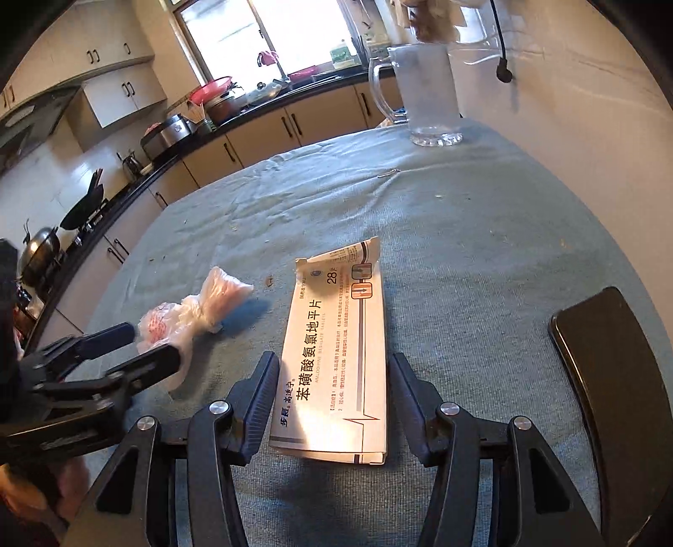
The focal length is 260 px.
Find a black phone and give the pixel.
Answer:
[610, 366]

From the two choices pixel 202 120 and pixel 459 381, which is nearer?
pixel 459 381

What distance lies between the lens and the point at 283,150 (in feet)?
4.070

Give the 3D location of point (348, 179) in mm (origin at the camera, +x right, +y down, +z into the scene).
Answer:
(19, -131, 284)

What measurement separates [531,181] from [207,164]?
159.2cm

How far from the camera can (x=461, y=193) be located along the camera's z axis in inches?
8.12

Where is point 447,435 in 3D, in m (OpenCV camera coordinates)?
(0.036, 0.045, 0.064)

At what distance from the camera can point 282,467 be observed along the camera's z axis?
110mm

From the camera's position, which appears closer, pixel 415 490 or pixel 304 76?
pixel 415 490

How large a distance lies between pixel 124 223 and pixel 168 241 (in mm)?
886

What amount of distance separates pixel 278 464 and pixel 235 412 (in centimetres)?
6.3

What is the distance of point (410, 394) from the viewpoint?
8.4 cm

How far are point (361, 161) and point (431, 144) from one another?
0.102 meters

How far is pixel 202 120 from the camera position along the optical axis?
1.109 metres

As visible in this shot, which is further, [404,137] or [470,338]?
[404,137]

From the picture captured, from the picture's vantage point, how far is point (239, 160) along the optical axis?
1.286 meters

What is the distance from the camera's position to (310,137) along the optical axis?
1181 millimetres

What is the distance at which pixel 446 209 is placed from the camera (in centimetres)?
19.8

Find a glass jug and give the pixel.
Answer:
(425, 96)
